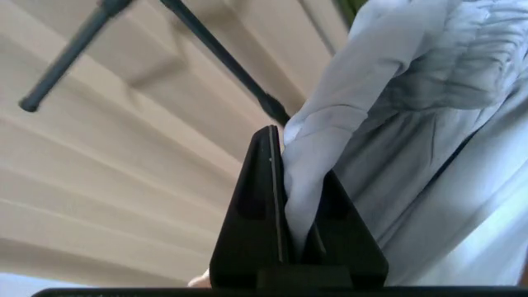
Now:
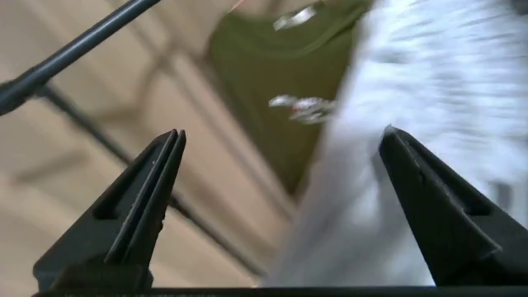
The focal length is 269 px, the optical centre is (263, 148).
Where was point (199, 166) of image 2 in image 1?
[296, 75]
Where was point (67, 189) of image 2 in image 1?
[173, 96]
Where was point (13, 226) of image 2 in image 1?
[136, 127]
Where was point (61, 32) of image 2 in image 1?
out of view
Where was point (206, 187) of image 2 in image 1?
[302, 98]
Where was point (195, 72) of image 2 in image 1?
out of view
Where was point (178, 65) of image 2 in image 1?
out of view
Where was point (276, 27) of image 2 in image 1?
out of view
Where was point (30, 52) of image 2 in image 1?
out of view
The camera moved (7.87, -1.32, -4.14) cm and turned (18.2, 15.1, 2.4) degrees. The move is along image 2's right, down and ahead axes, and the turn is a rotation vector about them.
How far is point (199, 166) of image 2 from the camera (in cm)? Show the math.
In image 1: (296, 75)
Lens distortion: small
Corrected for the turn = (296, 75) rotated by (-18.2, -15.1, -2.4) degrees = (223, 163)
Parallax in x = 223 - 199 = 24 px
Pixels from centre = 223 - 263 = -40 px
Depth = (focal length · move right - pixels from centre · move ahead) / parallax = (269 · 7.87 - (-40) · (-4.14)) / 24 = (2117.03 - 165.6) / 24 = 1951.43 / 24 = 81.3 cm
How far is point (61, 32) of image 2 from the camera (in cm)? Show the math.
In image 1: out of view, so can't triangulate
Estimated depth ≈ 51.2 cm
